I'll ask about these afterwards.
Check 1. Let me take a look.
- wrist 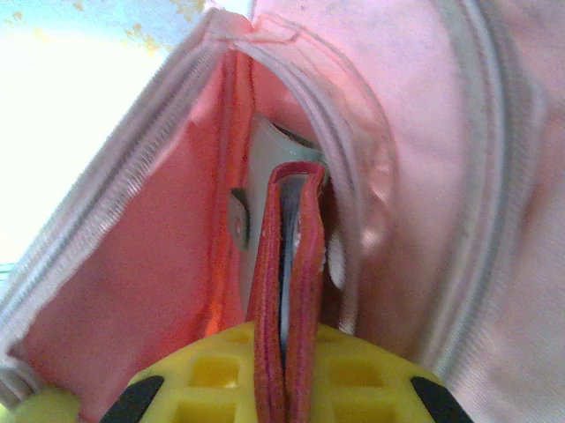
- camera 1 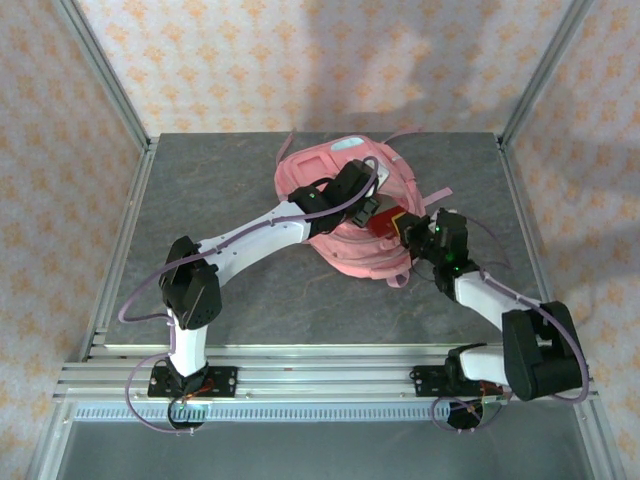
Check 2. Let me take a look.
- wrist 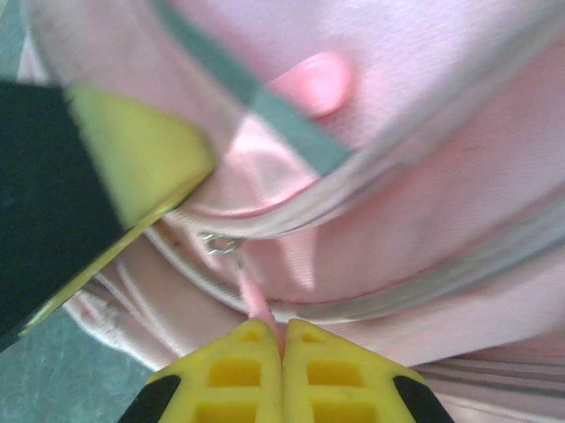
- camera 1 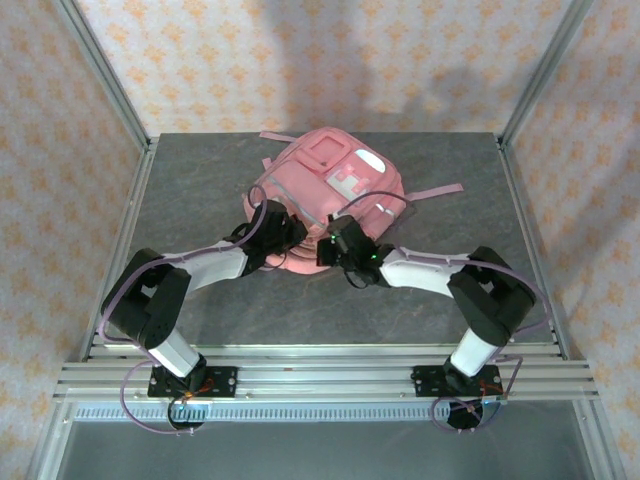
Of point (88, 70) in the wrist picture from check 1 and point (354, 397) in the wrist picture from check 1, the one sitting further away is point (88, 70) in the wrist picture from check 1.
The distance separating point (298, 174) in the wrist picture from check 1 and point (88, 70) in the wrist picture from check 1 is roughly 48.7 centimeters.
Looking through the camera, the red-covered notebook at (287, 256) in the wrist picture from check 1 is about 7.6 centimeters away.
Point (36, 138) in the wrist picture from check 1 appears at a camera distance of 52.8 centimeters.
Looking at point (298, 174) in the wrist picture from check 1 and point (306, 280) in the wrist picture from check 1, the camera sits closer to point (306, 280) in the wrist picture from check 1.
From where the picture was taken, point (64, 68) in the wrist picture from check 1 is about 44.9 centimeters away.
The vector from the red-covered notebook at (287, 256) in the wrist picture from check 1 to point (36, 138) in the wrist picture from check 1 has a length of 60.6 centimeters.
